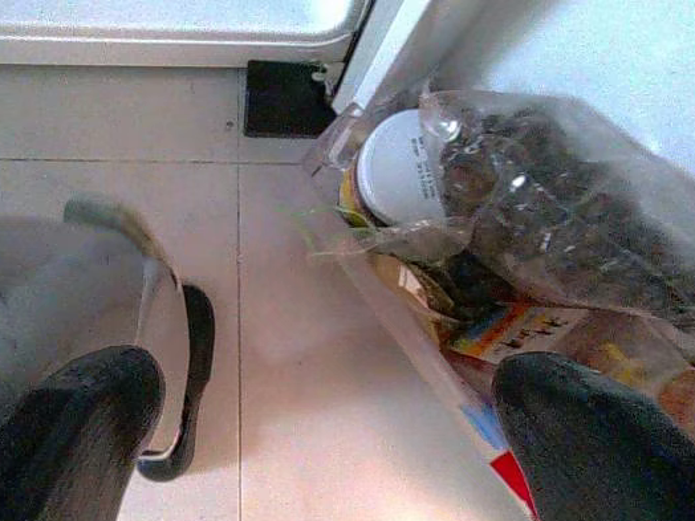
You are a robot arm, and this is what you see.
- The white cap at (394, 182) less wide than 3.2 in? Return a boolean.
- true
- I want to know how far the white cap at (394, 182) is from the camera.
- about 33.5 cm
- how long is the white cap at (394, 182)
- about 6.5 cm
